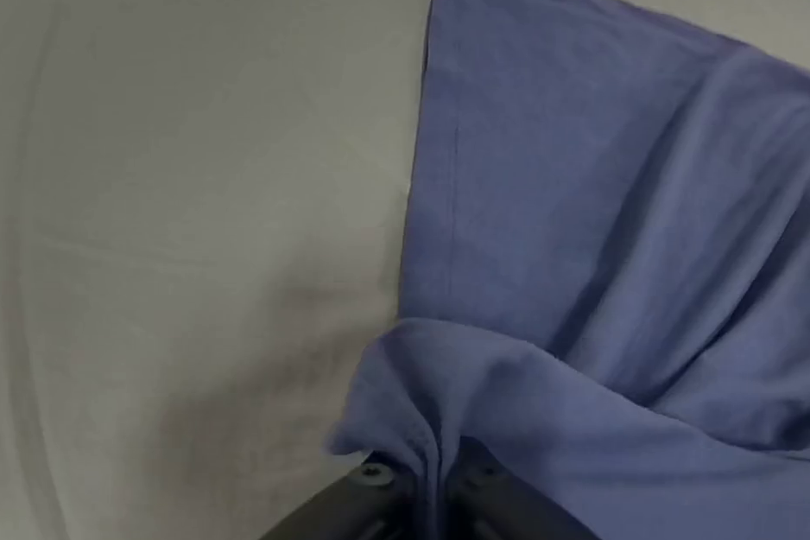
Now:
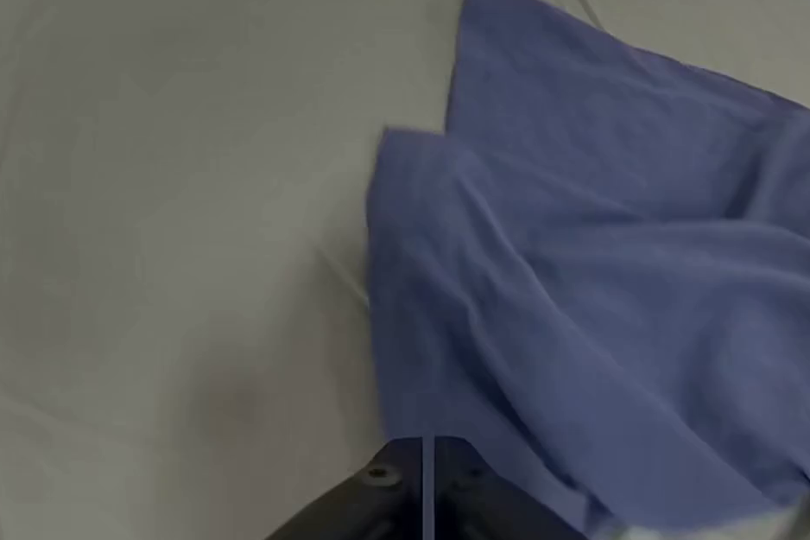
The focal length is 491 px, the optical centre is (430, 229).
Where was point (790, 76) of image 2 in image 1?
[744, 28]
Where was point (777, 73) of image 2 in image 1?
[731, 24]
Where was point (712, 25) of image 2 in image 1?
out of view
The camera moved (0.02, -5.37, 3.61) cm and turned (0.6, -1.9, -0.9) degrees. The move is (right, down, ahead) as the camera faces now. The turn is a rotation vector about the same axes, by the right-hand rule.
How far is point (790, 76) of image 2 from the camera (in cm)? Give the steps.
Match in image 1: (744, 28)
Lens distortion: too large to triangulate
Depth ≈ 37.6 cm
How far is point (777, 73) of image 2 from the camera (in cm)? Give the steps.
Match in image 1: (731, 24)
Lens distortion: too large to triangulate
Depth ≈ 36.9 cm
